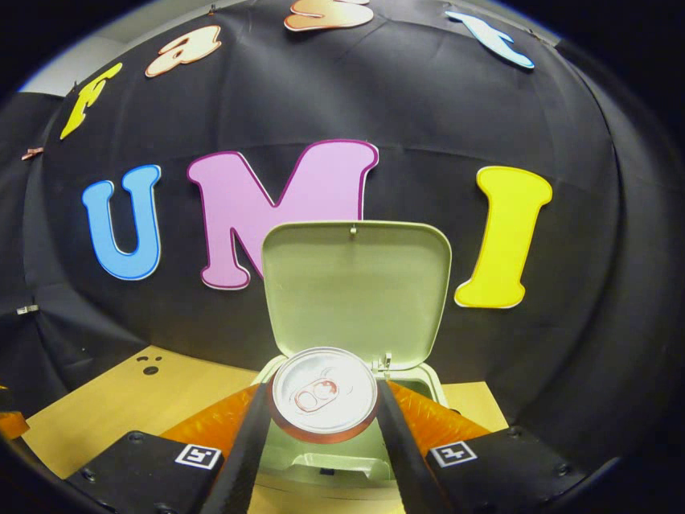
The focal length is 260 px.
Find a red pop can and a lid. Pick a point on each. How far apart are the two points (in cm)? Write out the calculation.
Red pop can: at (322, 393), depth ~ 11.6 cm
Lid: at (357, 291), depth ~ 26.3 cm
Gap in the image plane ~ 6.1 cm
Depth gap = 26.3 - 11.6 = 14.7 cm
Total distance = sqrt(gap in the image plane**2 + depth gap**2) = sqrt(6.1**2 + 14.7**2) = 15.9 cm
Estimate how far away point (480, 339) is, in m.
0.470
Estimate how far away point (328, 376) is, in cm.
12.4
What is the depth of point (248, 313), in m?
0.523
